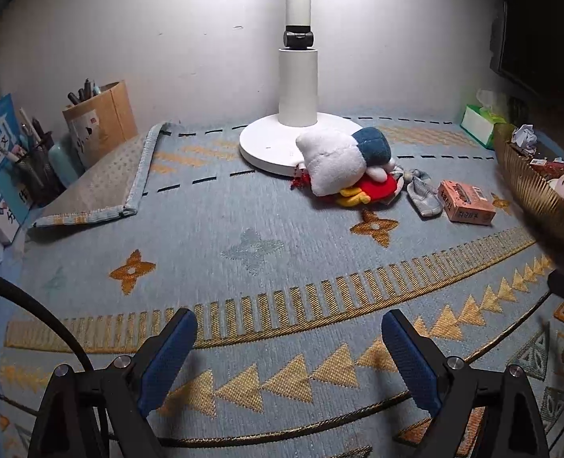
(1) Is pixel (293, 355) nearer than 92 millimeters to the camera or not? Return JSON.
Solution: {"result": false}
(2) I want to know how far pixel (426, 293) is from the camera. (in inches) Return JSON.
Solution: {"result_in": 5.7}
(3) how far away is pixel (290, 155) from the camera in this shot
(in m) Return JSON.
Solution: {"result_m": 0.238}
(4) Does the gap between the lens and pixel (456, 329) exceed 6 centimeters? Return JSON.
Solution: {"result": true}
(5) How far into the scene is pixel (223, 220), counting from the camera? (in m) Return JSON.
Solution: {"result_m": 0.201}
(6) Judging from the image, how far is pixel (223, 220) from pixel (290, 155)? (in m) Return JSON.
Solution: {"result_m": 0.095}
